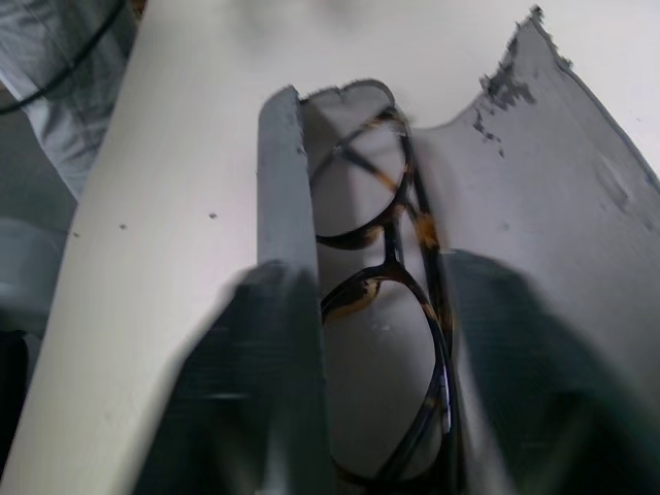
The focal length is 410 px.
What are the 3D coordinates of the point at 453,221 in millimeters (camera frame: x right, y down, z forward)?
(49, -9, 156)

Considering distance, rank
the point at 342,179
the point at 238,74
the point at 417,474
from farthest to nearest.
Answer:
the point at 238,74 > the point at 342,179 > the point at 417,474

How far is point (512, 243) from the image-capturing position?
13.9 cm

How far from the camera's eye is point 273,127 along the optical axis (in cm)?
15.4

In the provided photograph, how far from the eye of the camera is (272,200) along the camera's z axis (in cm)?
13.1

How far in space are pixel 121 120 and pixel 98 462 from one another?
0.179 meters

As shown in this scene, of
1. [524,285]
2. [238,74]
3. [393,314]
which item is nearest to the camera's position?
[524,285]

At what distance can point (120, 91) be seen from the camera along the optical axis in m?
0.247

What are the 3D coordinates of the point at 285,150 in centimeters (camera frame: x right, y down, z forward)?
(-1.4, -3.3, 14.2)

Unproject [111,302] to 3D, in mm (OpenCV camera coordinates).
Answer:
(-84, 23, 158)

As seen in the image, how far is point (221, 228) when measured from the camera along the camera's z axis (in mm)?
172

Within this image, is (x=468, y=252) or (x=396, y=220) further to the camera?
(x=396, y=220)

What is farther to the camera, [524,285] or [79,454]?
[79,454]

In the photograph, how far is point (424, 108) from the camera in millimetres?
200

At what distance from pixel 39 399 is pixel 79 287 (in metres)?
0.045

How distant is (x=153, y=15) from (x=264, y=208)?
254 mm

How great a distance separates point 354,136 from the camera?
7.27 inches

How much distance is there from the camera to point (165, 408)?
6.4 cm

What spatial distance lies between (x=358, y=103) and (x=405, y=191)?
5.8 cm

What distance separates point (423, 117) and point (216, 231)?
112 mm

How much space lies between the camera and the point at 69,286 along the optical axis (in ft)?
0.540

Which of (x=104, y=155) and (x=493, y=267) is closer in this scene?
(x=493, y=267)

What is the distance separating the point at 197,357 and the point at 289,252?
49 mm
